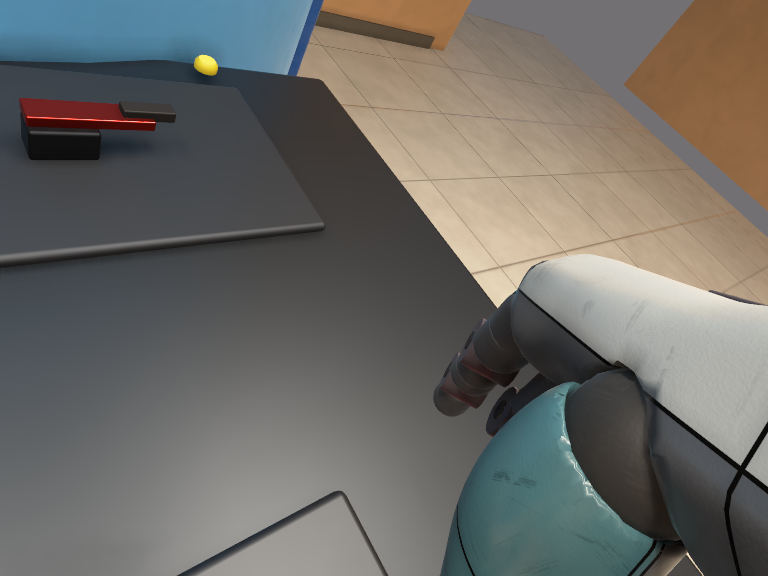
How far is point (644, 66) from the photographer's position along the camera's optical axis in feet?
21.917

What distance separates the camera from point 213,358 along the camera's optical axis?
0.515 meters

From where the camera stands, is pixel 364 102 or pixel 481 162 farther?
pixel 481 162

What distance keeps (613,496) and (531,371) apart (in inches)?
26.44

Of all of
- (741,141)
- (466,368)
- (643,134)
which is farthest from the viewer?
(741,141)

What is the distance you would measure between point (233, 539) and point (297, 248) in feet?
1.198

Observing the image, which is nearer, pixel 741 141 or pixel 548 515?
pixel 548 515

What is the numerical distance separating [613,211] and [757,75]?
3.820 m

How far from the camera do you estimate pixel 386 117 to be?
3.078 metres

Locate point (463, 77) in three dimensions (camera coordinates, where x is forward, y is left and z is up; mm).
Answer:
(4172, -658, 1743)

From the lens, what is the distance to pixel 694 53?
6.242 meters

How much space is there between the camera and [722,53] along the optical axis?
237.53 inches

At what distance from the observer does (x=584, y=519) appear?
8.5 cm

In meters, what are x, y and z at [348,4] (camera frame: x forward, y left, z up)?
(3.516, 0.248, 1.978)

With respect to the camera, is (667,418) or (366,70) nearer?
(667,418)

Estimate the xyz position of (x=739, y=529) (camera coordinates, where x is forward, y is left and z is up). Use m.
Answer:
(0.064, -0.045, -0.031)

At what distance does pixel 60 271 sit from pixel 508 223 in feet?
8.690

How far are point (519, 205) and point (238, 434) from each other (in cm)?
289.5

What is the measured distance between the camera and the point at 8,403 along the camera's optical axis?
1.340 ft

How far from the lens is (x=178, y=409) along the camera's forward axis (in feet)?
1.531

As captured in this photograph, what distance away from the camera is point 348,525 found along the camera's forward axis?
1.476ft

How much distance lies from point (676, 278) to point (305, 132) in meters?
3.405

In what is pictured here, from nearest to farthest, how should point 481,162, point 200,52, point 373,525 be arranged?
point 373,525
point 200,52
point 481,162
